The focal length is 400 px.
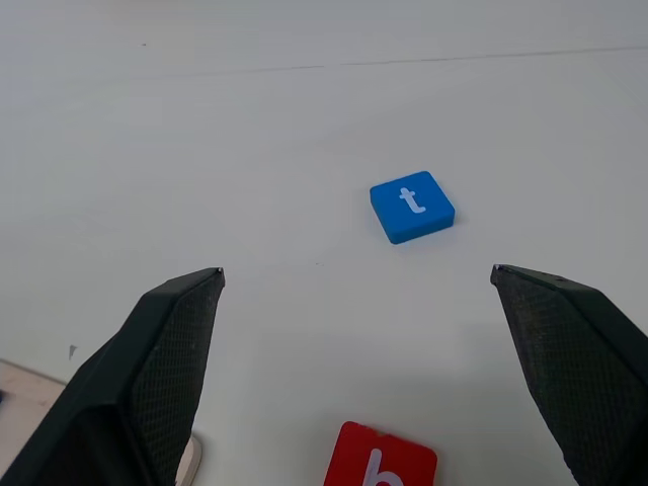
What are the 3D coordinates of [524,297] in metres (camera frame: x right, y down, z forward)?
(0.047, 0.012, 0.090)

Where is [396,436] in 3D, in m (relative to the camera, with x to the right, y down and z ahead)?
(0.025, 0.062, 0.127)

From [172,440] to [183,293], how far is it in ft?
0.087

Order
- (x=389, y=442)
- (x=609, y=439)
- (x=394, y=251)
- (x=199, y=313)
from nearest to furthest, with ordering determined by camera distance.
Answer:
(x=609, y=439) → (x=199, y=313) → (x=389, y=442) → (x=394, y=251)

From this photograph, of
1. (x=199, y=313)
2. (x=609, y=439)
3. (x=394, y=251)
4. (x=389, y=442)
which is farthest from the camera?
(x=394, y=251)

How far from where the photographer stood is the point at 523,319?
9.0cm

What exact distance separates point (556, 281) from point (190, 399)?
78 mm

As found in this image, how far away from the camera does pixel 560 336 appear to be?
76 millimetres

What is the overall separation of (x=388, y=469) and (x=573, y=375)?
72 mm

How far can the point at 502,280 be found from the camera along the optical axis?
0.101 m

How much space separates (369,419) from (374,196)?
100mm

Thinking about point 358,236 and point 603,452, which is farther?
point 358,236

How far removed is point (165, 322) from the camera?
0.069 meters

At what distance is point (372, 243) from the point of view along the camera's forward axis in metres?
0.187

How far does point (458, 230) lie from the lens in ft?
0.603

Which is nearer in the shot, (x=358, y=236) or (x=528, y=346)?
(x=528, y=346)

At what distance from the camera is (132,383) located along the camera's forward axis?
0.192 feet

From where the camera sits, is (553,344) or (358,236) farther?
(358,236)

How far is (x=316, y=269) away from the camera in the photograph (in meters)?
0.182

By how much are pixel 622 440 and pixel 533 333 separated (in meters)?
0.027

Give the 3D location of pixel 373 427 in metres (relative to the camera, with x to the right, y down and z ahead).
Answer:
(0.018, 0.062, 0.134)

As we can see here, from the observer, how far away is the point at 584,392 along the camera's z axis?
0.069 m
